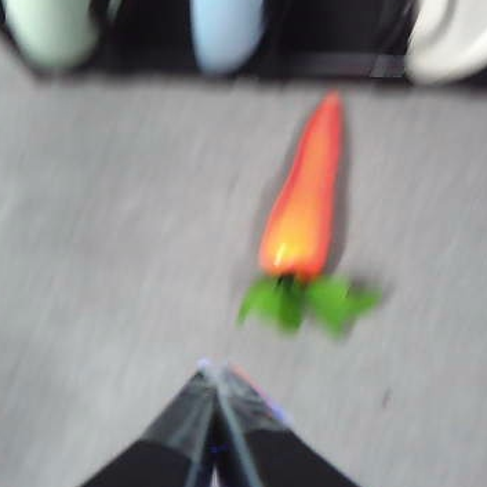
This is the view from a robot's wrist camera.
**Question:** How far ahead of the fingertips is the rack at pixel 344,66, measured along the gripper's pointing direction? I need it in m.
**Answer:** About 0.334 m.

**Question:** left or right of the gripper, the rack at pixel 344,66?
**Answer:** Right.

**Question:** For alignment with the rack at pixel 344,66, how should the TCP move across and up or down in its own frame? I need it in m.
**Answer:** 0.089 m right, 0.043 m up.

